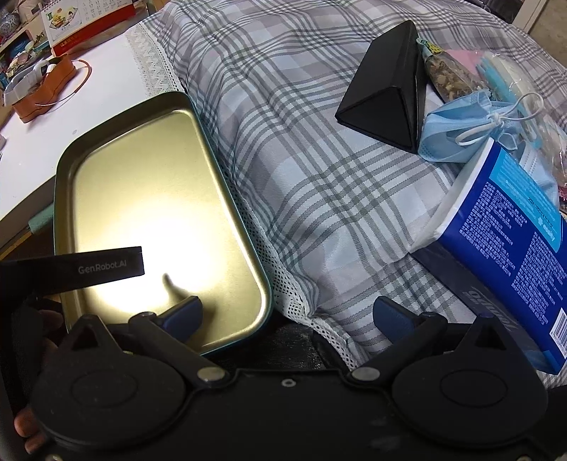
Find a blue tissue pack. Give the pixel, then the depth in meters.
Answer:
(513,255), 0.112 meters

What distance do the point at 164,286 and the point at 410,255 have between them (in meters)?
0.213

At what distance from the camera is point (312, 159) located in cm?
20.1

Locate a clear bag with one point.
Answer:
[503, 64]

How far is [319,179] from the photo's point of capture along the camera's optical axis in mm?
196

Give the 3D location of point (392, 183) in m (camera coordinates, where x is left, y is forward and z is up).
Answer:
(-0.078, 0.189, 0.039)

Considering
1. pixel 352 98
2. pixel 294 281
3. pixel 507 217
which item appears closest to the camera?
pixel 507 217

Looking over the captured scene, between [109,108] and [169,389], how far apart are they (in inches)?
17.99

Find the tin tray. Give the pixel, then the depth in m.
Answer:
(159,198), 0.257 m

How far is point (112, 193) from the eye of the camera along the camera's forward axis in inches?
10.09

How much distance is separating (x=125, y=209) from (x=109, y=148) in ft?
0.353

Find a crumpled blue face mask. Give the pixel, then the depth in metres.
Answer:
[460, 131], 0.151 metres

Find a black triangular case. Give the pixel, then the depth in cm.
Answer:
(386, 95), 16.1 cm

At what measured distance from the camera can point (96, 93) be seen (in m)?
0.341

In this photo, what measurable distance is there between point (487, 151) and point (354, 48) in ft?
0.704

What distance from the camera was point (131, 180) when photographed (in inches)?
10.35

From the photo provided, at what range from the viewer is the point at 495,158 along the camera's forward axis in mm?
129

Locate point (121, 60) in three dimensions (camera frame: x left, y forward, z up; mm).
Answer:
(352, 380, 362)

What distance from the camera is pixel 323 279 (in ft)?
0.589

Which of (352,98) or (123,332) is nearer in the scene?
(123,332)

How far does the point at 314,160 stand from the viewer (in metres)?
0.201

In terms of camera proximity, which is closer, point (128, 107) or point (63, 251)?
point (63, 251)
